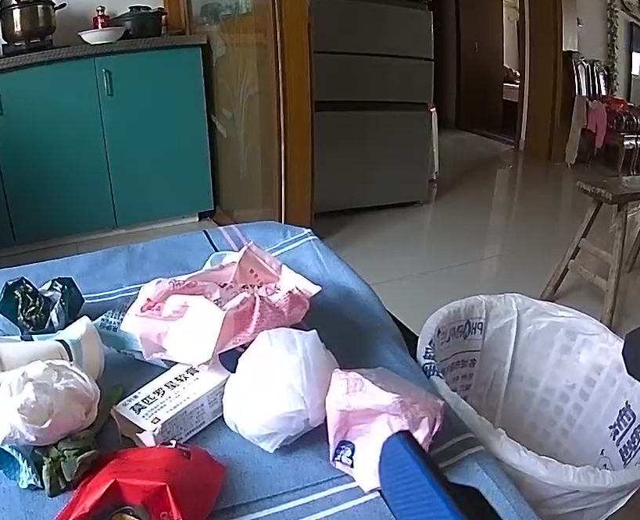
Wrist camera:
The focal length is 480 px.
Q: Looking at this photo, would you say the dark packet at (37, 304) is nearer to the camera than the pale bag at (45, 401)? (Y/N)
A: N
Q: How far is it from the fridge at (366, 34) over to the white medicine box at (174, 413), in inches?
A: 77.4 inches
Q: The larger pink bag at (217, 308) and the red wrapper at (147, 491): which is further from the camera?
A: the larger pink bag
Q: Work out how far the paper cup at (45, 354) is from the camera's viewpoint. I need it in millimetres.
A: 279 millimetres
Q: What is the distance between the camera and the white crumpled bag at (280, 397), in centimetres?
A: 26.9 centimetres
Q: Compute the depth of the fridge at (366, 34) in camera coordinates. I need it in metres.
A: 1.909 metres
